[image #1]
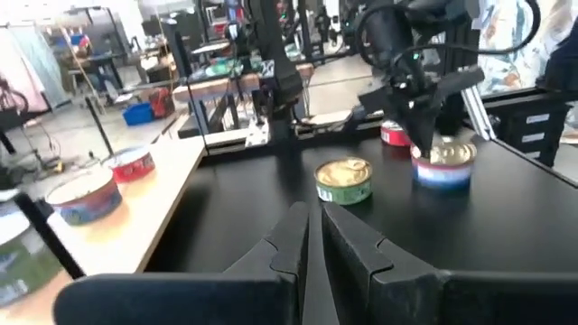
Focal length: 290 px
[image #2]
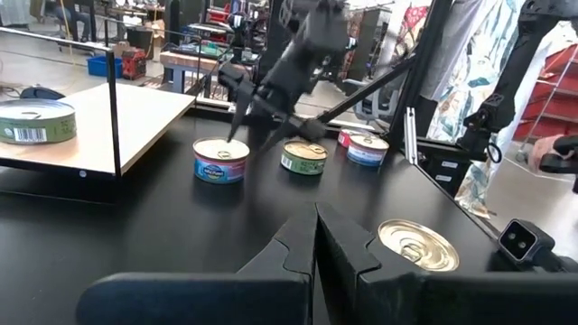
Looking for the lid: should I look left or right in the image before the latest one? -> left
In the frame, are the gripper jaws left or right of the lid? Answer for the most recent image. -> left
